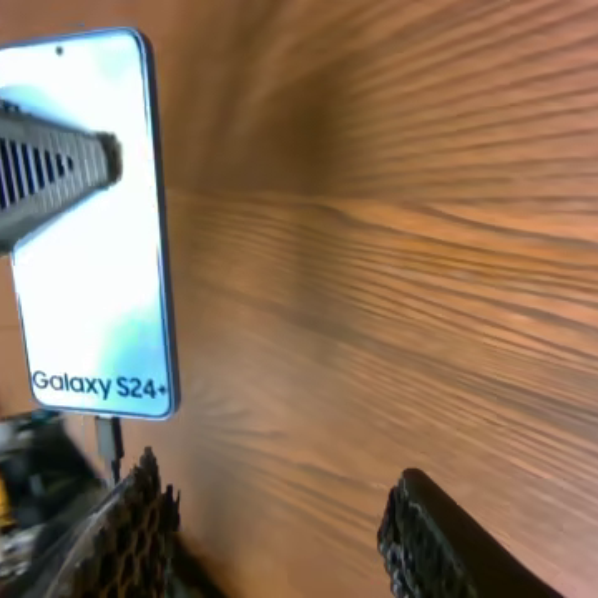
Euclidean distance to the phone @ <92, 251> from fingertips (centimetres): 15.5
